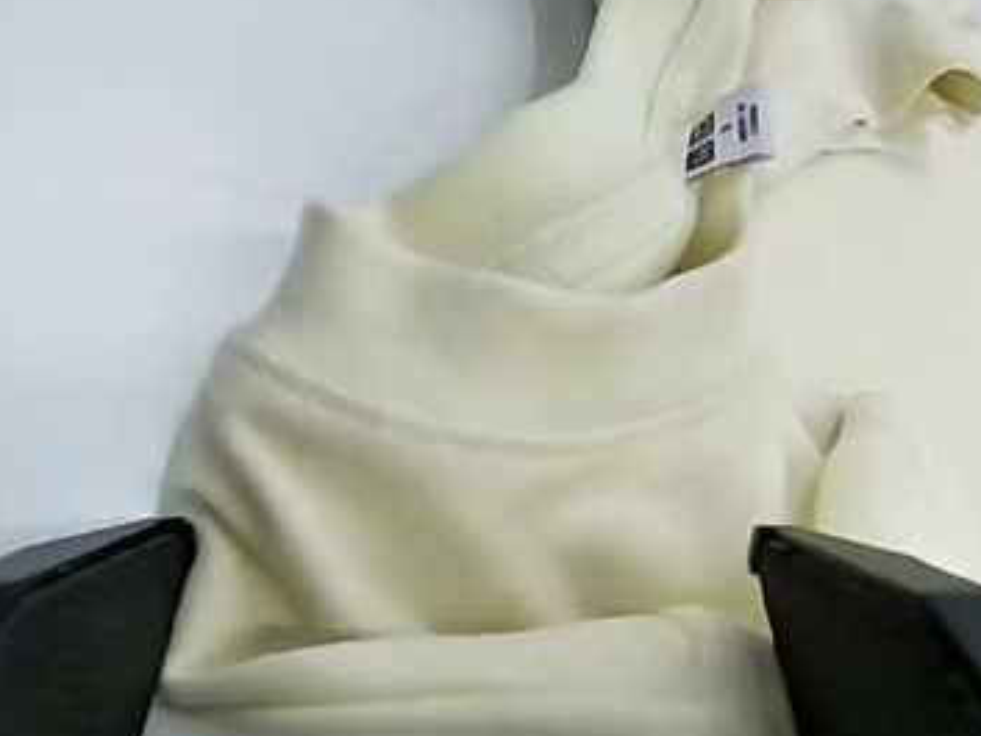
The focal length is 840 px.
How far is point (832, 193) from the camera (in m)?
0.203
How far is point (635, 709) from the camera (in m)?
0.088
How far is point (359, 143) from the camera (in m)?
0.147
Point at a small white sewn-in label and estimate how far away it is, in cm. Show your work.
Pixel: (737, 131)
Opposite edges: (688, 141), (771, 117)
Size in pixels = √((771 − 688)² + (141 − 117)²) = 86 px
Actual size ≈ 1.5 cm
Distance from the camera = focal length × actual size / size in pixels = 840 × 1.5 / 86 = 14.7 cm
